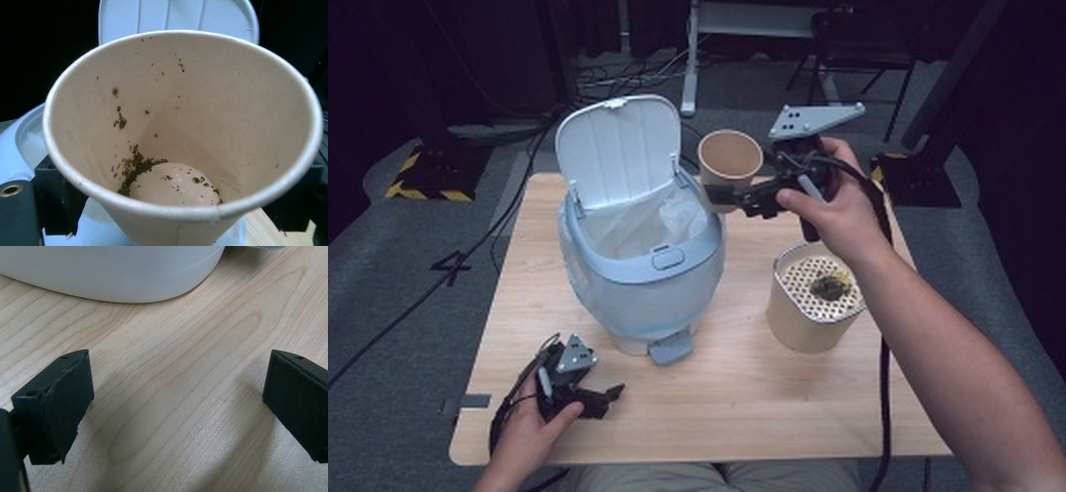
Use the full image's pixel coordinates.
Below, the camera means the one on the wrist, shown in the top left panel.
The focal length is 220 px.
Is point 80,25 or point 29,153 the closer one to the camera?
point 29,153

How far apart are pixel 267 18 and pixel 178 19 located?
1.435 metres

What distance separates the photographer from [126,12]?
0.207m

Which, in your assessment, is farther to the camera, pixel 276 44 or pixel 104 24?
pixel 276 44

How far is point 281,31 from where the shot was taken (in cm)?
140.3

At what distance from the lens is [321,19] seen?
1296mm

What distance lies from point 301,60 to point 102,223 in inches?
65.01

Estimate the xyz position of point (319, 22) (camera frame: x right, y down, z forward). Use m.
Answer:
(0.866, -0.565, 1.302)

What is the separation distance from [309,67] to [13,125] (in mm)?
1668

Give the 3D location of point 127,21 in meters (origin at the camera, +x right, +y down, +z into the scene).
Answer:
(-0.035, -0.098, 0.211)

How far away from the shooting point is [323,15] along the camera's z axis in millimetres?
1279

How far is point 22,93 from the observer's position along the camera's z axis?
136.4 cm

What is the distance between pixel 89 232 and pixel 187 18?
6.74 inches

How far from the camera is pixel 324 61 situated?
1.414 meters

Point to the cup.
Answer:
(182, 127)

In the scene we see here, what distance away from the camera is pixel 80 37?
4.315ft

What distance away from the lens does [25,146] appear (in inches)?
8.00

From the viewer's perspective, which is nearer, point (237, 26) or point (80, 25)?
point (237, 26)
